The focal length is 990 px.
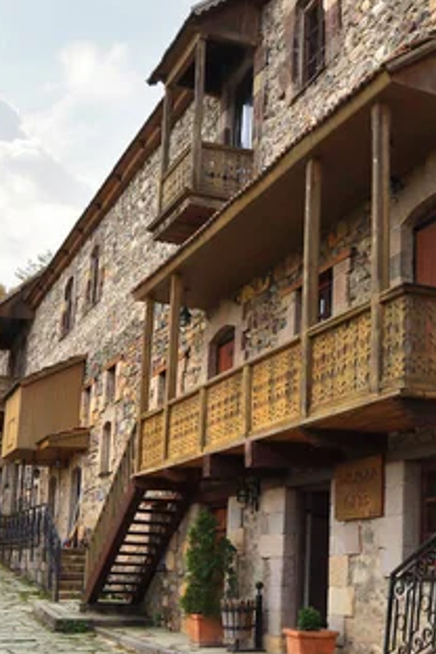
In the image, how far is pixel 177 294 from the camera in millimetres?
13008

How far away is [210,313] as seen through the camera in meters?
14.6

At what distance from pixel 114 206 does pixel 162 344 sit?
610 centimetres

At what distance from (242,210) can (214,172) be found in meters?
3.21

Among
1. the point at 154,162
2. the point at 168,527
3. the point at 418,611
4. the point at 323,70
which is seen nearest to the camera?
the point at 418,611

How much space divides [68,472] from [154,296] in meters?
10.1

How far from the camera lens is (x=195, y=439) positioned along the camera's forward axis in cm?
1182

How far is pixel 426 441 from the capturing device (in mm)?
8677

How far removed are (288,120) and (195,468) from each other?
469 cm

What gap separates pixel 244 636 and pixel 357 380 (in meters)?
4.65

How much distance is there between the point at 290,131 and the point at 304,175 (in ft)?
10.4

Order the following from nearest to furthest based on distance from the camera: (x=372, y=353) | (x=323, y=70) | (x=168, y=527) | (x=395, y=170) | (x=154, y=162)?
(x=372, y=353), (x=395, y=170), (x=323, y=70), (x=168, y=527), (x=154, y=162)

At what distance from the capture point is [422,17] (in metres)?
9.84

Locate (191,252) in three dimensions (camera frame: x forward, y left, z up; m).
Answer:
(12.20, 0.32, 0.92)

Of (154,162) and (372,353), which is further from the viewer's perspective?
(154,162)

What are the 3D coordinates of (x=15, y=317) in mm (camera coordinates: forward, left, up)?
(31309, 6341, 314)

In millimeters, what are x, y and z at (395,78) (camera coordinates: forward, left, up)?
(7973, -1453, 2039)

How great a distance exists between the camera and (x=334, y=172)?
9.86 meters

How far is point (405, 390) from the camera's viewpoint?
736 cm

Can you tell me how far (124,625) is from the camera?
1465 centimetres

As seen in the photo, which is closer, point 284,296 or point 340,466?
point 340,466

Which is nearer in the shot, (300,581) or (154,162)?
(300,581)

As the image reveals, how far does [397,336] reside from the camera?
754 cm
